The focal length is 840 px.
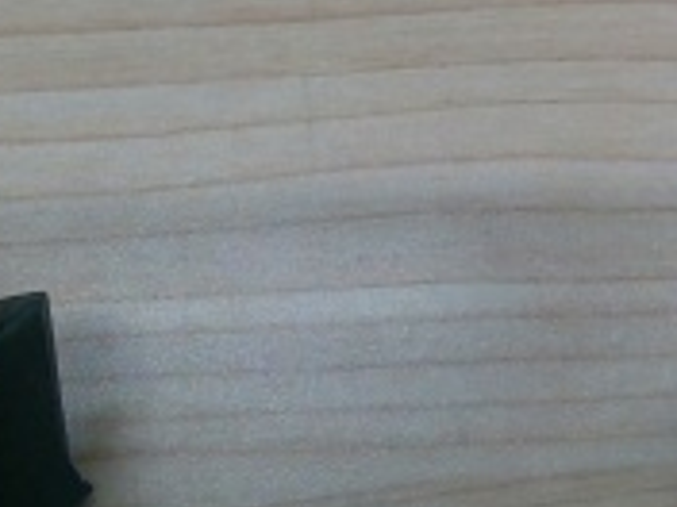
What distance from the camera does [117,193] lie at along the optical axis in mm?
114

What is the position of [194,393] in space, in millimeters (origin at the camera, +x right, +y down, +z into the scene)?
(-17, 17, 101)

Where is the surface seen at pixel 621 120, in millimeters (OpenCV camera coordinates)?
(40, -19, 116)

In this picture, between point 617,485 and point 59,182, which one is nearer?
point 617,485

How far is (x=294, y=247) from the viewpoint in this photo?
0.359 ft

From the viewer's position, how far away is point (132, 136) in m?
0.12

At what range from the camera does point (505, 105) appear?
4.65 inches

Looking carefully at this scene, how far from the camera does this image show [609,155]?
114 millimetres

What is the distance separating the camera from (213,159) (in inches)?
4.58

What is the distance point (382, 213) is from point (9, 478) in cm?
5.8

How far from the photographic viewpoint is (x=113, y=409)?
0.10 m

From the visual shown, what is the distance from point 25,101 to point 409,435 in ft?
0.24

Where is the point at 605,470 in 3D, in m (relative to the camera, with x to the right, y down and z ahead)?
(0.031, 0.025, 0.094)

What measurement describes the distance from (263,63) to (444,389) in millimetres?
55

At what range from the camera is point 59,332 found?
0.344 feet

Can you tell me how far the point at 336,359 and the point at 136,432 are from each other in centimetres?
2.5

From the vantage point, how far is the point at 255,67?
0.12 m

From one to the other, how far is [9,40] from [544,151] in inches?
3.15

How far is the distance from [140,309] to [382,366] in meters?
0.03

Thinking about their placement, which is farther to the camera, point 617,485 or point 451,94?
point 451,94
